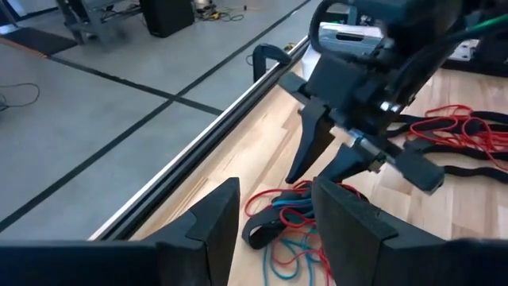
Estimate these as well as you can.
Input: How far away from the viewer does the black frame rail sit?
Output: It's roughly 0.300 m from the lens.
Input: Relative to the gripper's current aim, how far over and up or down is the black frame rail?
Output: Shift it 0.163 m to the left and 0.132 m down.
